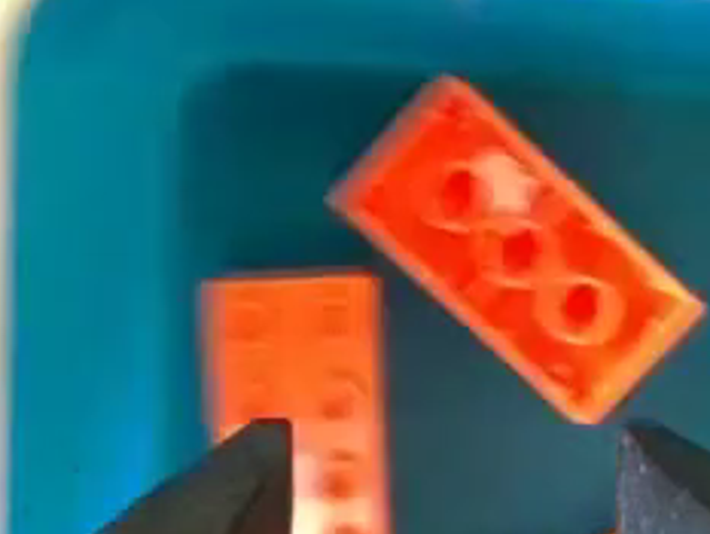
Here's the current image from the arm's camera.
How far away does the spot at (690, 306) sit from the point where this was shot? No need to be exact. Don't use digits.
One hundred eighty-one millimetres
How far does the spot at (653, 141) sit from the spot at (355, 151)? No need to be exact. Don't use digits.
Sixty-one millimetres
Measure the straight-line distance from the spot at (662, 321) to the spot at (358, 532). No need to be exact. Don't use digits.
Seventy-one millimetres
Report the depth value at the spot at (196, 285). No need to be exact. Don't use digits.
Two hundred nine millimetres
